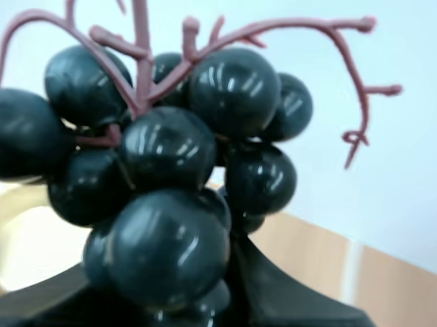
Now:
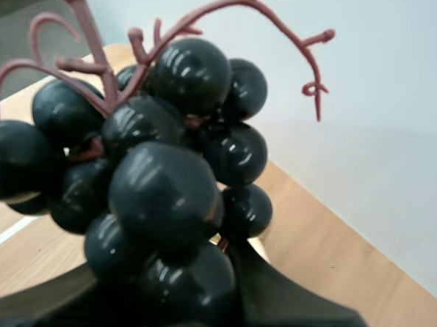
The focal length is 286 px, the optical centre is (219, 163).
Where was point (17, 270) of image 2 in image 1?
out of view
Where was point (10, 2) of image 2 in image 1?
out of view
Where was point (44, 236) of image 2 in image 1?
out of view
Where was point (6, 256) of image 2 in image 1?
out of view
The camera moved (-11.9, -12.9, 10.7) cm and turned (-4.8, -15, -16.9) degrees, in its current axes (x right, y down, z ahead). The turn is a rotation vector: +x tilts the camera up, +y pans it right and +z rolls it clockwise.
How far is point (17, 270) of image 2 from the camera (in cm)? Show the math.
Match in image 1: out of view, so can't triangulate
Depth ≈ 34.6 cm
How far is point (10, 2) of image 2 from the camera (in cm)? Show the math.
Match in image 1: out of view, so can't triangulate
Depth ≈ 137.9 cm
